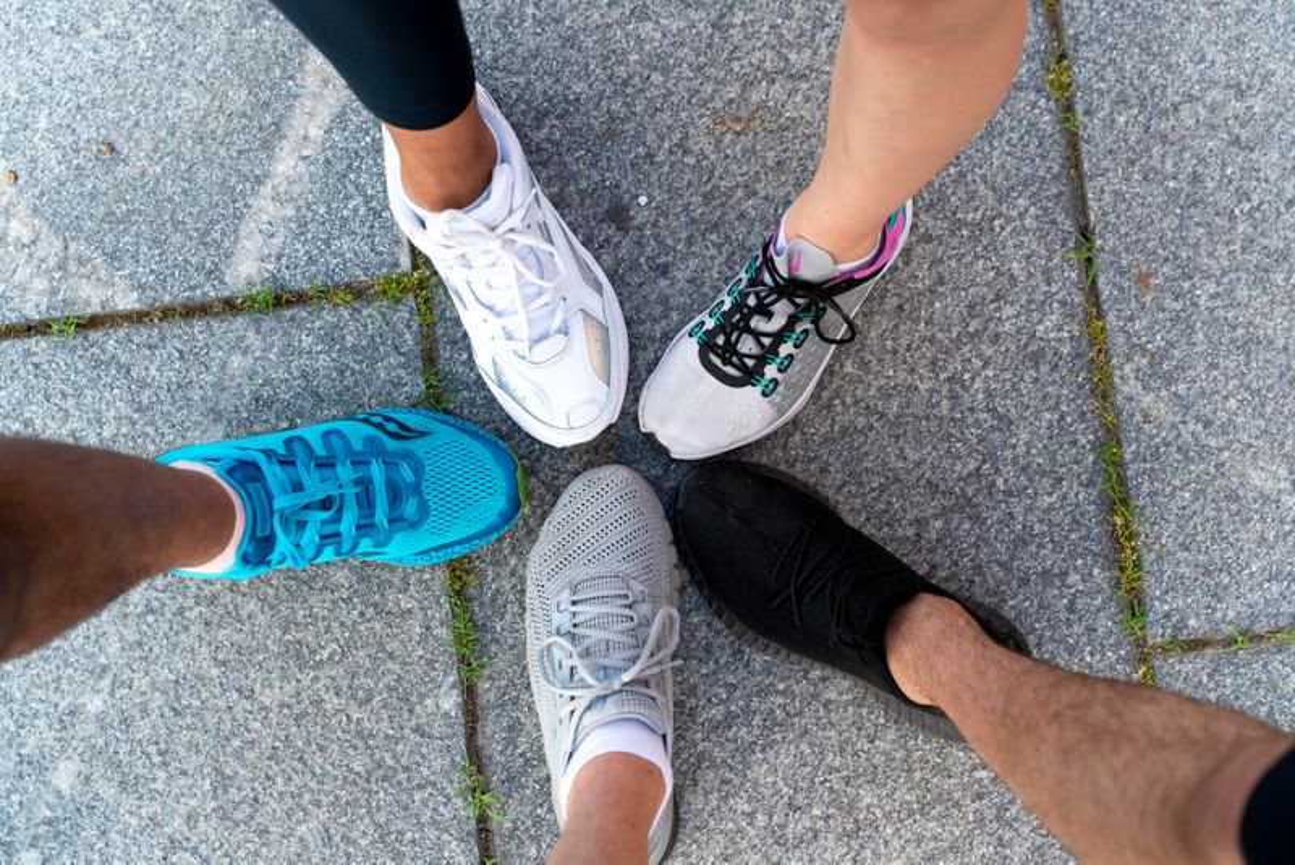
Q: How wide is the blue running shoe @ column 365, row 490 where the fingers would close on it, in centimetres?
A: 10.4 centimetres wide.
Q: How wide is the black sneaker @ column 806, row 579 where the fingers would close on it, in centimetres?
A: 11.0 centimetres wide.
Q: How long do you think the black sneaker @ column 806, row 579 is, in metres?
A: Around 0.282 metres long.
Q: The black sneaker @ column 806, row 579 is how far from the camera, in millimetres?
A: Maybe 842 millimetres.
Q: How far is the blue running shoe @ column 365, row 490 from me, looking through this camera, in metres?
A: About 0.821 metres from the camera.
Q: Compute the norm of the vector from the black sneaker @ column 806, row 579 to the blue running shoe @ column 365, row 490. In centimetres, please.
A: About 33.0 centimetres, straight-line.
